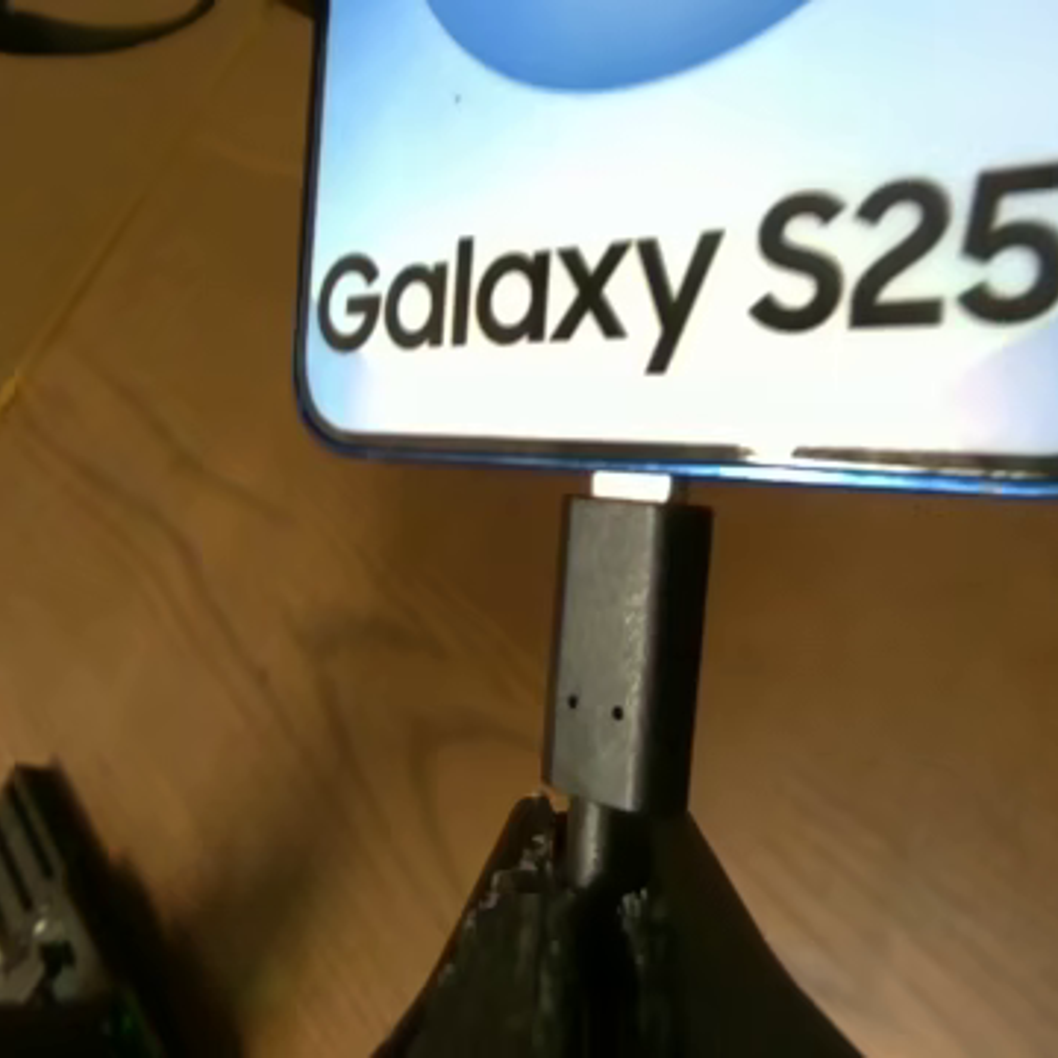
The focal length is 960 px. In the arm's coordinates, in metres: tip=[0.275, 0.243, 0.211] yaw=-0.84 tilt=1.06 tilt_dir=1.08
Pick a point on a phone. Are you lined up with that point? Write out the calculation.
Phone: at (765, 239)
Spot straight below the gripper: (997, 1004)
Offset right in the image ≈ 0.039 m, ignoring height (the point only appears left of the landing spot because of the viewpoint)
Offset up in the image ≈ 0.032 m
Image right, in the arm's axes = (cos(yaw), sin(yaw)) = (cos(-0.84), sin(-0.84)) = (0.667, -0.745)
Image up, in the arm's axes = (-sin(yaw), cos(yaw)) = (0.745, 0.667)
Move = offset right × image right + offset up × image up = 0.039 × (0.667, -0.745) + 0.032 × (0.745, 0.667) = (0.050, -0.008) m
Goal = tip + move = (0.275, 0.243) + (0.050, -0.008) = (0.325, 0.235) m
Length of the move = √(0.050² + (-0.008)²) = 0.051 m
Lined up (within 0.02 m)? 0.051 ≥ 0.02, so no
